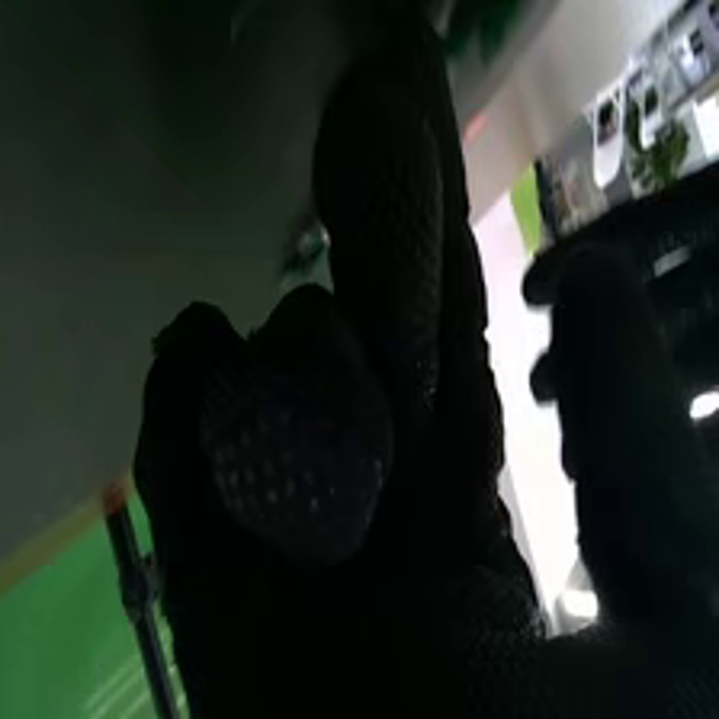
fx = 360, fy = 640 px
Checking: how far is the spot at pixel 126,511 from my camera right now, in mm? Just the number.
381
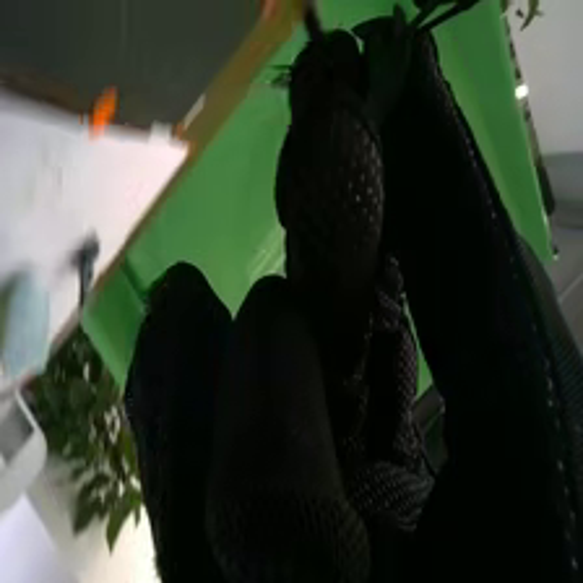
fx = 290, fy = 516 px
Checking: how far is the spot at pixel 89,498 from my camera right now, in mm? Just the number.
2545
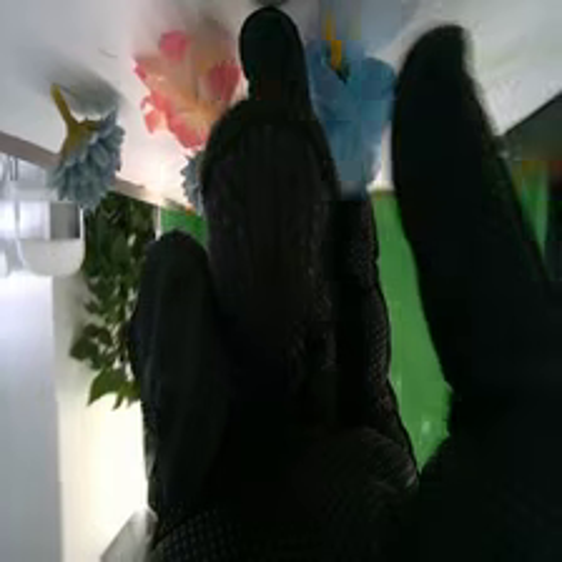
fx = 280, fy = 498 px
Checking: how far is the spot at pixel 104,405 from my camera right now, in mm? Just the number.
2687
